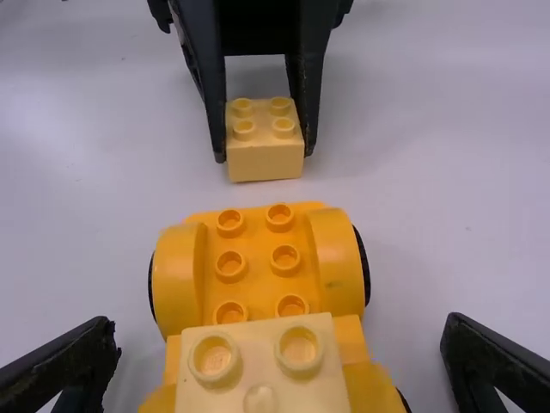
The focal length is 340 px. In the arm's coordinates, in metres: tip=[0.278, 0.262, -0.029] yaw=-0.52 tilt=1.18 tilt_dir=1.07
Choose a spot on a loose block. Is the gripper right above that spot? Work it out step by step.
Loose block: at (264, 162)
Where the gripper would land: (278, 334)
Error right in the image: about -0.005 m
Error up in the image: about 0.073 m
Image right, in the arm's axes = (cos(yaw), sin(yaw)) = (cos(-0.52), sin(-0.52)) = (0.868, -0.497)
Image up, in the arm's axes = (-sin(yaw), cos(yaw)) = (0.497, 0.868)
Move = error right * image right + error up * image up = -0.005 * (0.868, -0.497) + 0.073 * (0.497, 0.868) = (0.032, 0.066) m
New position = tip + move = (0.278, 0.262) + (0.032, 0.066) = (0.310, 0.328) m
Length of the move = sqrt(0.032^2 + 0.066^2) = 0.073 m
Lined up (within 0.02 m)? 0.073 >= 0.02, so no
